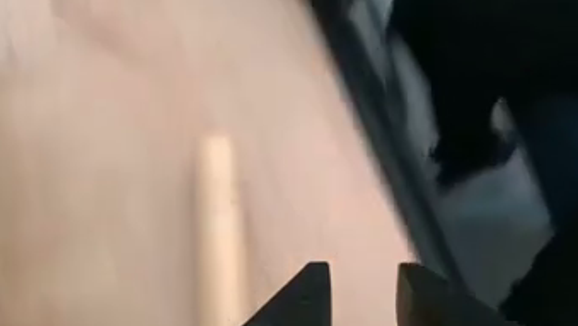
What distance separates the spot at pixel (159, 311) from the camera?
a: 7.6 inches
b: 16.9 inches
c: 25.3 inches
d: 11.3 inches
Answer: a: 7.6 inches
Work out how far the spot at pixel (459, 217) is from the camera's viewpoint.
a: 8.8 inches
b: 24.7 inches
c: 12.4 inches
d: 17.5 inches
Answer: a: 8.8 inches
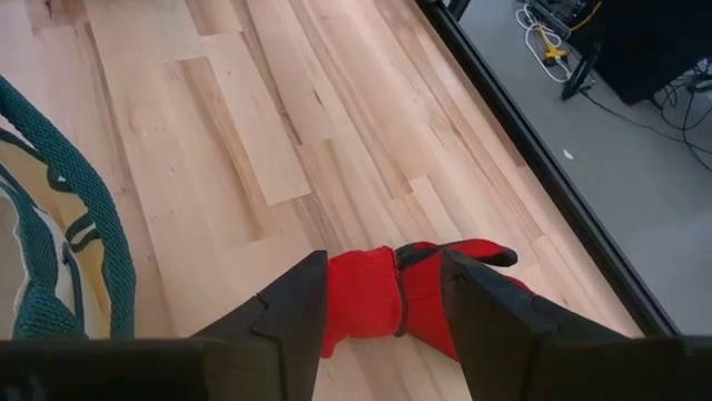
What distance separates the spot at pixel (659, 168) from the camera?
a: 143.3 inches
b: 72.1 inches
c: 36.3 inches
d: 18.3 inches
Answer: b: 72.1 inches
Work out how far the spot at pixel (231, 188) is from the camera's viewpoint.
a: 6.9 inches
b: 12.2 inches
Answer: b: 12.2 inches
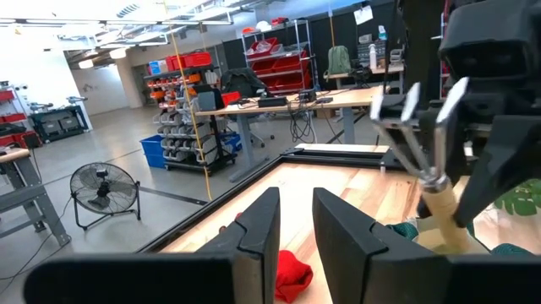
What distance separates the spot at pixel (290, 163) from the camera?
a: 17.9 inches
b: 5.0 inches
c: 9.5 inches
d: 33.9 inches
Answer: d: 33.9 inches
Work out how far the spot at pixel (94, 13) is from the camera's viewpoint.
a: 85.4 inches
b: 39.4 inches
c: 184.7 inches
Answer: c: 184.7 inches
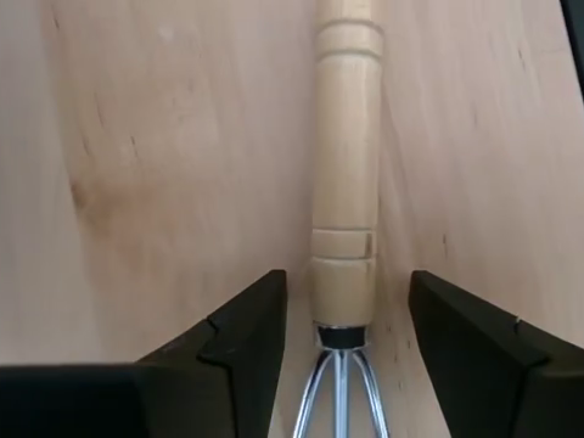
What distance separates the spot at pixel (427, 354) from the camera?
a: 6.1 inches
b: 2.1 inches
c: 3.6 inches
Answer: c: 3.6 inches
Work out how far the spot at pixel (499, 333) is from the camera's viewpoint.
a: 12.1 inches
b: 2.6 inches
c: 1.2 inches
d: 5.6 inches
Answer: b: 2.6 inches
